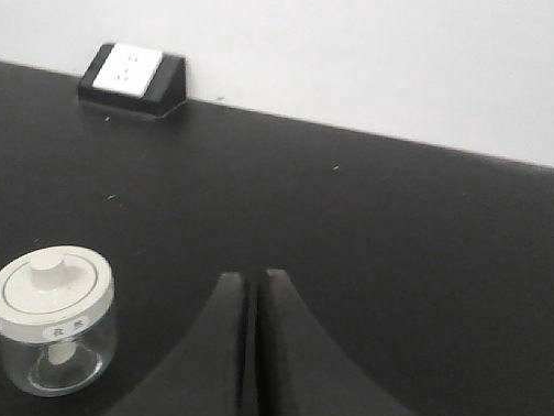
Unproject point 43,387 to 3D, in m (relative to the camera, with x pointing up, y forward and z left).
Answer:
(-0.125, 0.380, 0.163)

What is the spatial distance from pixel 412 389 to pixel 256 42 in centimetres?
54.3

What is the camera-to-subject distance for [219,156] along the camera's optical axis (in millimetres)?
706

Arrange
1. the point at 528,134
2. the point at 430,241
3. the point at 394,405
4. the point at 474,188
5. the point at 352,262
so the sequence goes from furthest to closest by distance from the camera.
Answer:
the point at 528,134 → the point at 474,188 → the point at 430,241 → the point at 352,262 → the point at 394,405

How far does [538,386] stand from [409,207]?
0.810 ft

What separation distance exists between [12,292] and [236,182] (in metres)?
0.335

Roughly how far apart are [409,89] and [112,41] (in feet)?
1.573

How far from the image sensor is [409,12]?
0.701m

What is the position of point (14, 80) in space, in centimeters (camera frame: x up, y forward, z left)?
(20.9, 86.6, 43.1)

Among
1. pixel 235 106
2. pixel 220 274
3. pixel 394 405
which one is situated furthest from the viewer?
pixel 235 106

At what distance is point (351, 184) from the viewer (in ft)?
2.207

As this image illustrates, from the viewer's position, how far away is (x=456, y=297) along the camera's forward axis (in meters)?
0.519

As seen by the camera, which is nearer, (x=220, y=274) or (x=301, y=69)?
(x=220, y=274)

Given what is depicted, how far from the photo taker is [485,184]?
0.699 metres

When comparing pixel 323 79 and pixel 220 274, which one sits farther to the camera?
pixel 323 79

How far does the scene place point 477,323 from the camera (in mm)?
494

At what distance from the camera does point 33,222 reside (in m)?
0.556

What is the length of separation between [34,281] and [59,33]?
2.167 ft

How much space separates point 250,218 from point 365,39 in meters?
0.320

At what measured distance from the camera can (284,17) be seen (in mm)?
755

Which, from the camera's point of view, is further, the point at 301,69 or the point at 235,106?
the point at 235,106

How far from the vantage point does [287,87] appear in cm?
81.2

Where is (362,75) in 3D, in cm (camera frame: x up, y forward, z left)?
(18.9, 76.6, -12.1)
